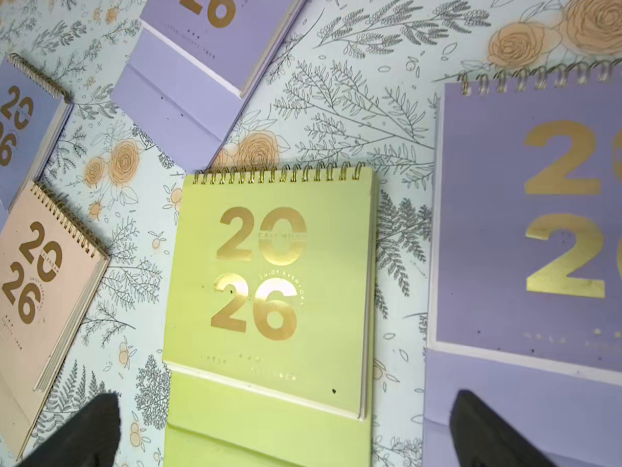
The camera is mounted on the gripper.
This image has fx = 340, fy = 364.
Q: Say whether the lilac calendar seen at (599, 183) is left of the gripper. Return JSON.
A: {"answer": false}
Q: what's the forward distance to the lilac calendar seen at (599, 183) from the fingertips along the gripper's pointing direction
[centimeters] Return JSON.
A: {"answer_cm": 9.7}
